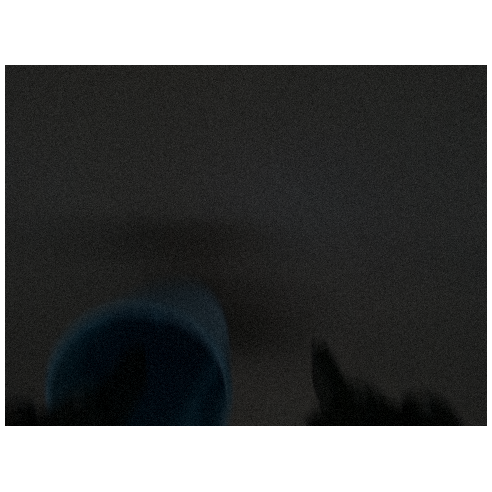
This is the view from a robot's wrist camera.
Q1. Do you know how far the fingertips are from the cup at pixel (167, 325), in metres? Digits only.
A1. 0.077

